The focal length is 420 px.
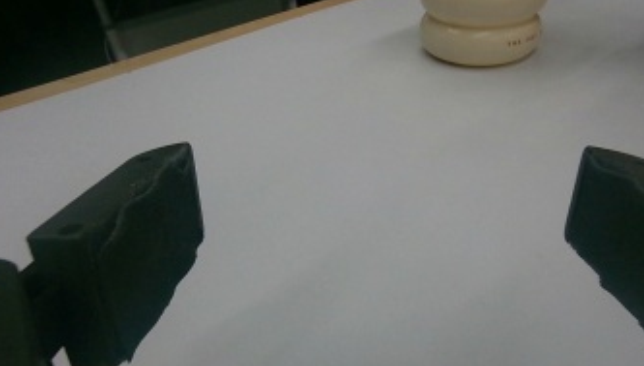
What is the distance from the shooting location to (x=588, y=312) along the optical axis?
0.524ft

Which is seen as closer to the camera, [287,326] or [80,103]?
[287,326]

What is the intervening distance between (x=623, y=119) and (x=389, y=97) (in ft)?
0.528

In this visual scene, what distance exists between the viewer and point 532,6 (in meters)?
0.311

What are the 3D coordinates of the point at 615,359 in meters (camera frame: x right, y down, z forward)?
(0.107, 0.064, 0.144)

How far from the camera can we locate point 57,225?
67 mm

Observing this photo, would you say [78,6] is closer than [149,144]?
No

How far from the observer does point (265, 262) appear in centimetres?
20.3

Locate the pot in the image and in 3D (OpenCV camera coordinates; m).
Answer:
[486, 8], at (0.125, -0.132, 0.309)

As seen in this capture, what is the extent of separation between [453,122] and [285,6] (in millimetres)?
1854

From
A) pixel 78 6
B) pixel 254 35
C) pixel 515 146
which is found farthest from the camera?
pixel 78 6

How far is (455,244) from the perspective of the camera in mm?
197

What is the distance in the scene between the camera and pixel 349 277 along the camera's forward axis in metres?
0.190

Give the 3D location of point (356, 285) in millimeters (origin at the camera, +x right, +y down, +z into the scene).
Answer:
(16, 45, 186)

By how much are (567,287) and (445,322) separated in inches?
2.21

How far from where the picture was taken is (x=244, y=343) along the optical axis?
171 mm

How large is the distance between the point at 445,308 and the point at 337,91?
0.701ft

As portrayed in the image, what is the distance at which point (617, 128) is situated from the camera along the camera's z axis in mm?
255
